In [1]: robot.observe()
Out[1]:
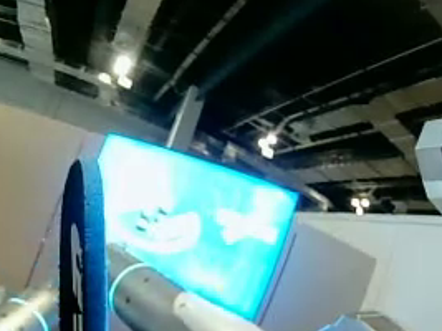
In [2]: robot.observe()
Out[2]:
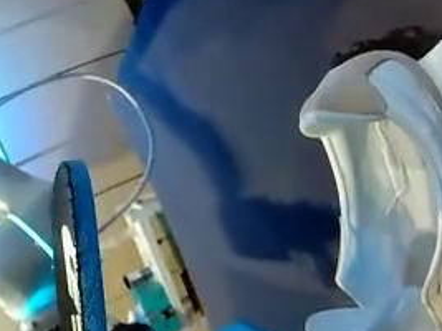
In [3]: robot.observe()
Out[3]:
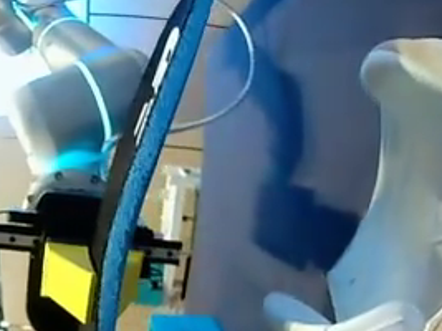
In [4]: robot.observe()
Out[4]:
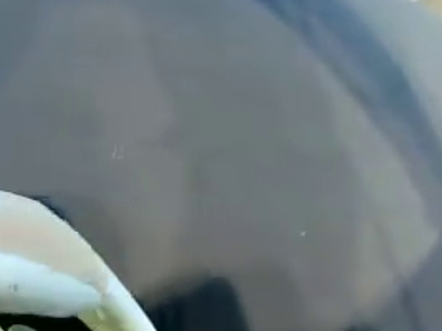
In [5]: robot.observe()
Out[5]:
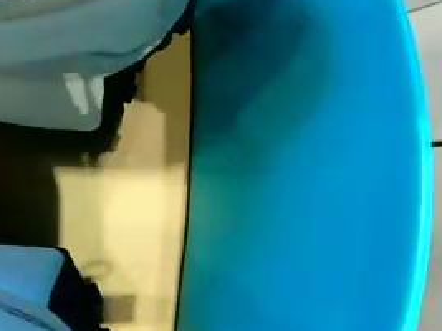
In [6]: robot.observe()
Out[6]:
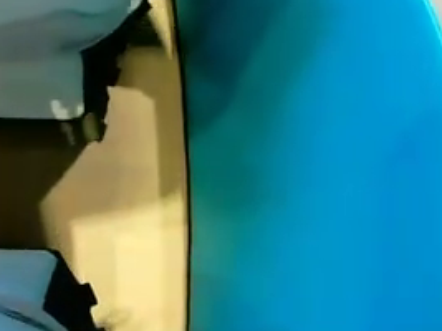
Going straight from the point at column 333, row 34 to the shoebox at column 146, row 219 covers 0.12 m.
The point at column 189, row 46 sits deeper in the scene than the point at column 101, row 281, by 0.04 m.
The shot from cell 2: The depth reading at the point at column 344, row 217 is 0.22 m.
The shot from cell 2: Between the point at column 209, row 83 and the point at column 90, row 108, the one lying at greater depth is the point at column 90, row 108.
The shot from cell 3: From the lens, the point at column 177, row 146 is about 2.26 m away.
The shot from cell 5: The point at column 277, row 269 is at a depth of 0.13 m.
